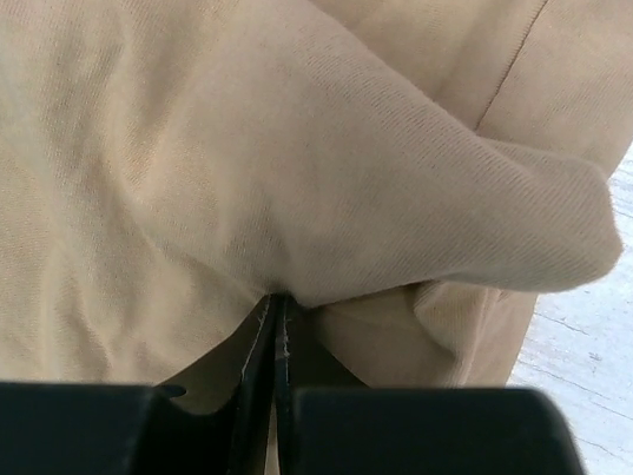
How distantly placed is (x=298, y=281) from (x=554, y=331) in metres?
0.084

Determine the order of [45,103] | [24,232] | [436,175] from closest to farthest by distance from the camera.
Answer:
[436,175], [45,103], [24,232]

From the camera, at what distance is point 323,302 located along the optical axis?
0.127 metres

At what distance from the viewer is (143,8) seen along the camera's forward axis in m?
0.118

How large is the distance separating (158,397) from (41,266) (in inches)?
5.37

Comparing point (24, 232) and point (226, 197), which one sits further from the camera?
point (24, 232)

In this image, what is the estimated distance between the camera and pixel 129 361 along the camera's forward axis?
0.496 feet

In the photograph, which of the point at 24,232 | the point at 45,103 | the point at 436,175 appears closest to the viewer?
the point at 436,175

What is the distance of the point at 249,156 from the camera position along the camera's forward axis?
11.6cm

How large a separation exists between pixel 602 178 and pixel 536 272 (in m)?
0.025

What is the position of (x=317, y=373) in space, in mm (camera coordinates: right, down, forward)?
(0, 25, 86)

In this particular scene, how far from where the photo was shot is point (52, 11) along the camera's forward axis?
0.379 feet

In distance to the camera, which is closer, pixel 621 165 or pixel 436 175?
pixel 436 175

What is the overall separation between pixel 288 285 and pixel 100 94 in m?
0.073

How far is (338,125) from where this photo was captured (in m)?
0.107

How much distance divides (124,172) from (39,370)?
0.082 metres

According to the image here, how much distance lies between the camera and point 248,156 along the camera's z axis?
0.116 metres

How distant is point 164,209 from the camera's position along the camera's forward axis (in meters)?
0.124

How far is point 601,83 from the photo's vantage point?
0.116m

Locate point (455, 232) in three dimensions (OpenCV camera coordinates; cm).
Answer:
(3.0, -0.1, 10.1)

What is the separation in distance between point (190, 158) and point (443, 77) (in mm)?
69

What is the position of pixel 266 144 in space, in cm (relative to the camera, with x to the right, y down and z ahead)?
(-1.2, -2.3, 11.4)

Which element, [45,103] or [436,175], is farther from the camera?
[45,103]
